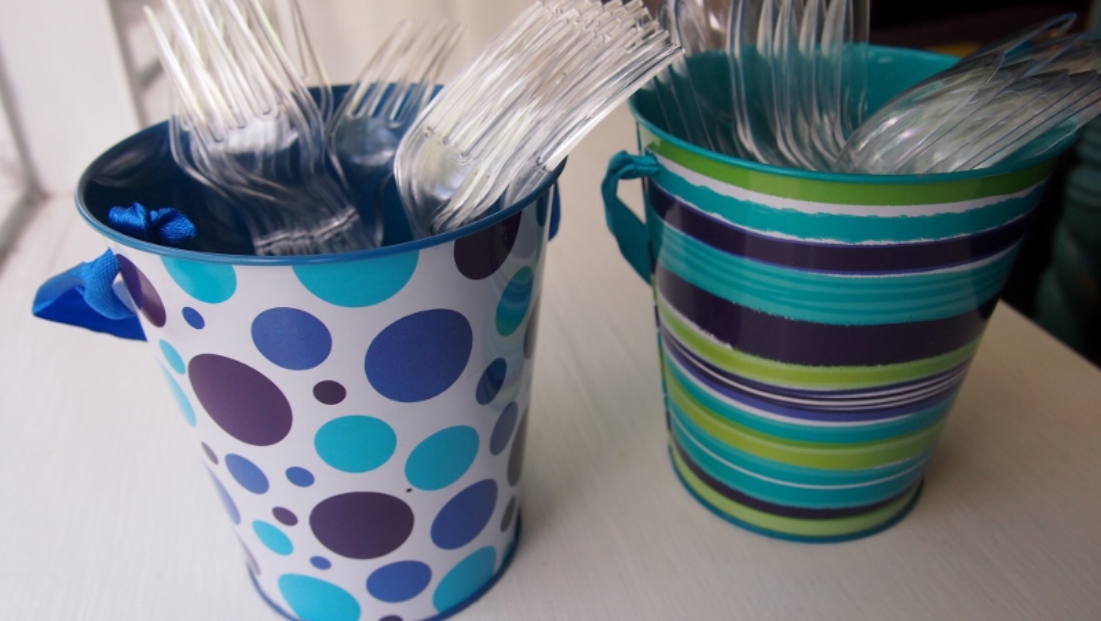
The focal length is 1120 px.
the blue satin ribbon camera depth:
271 mm
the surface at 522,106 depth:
267 mm
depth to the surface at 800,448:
321 mm
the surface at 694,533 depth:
341 mm
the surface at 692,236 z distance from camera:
306 mm
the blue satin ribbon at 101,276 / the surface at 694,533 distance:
184 mm
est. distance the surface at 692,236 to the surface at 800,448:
70 mm
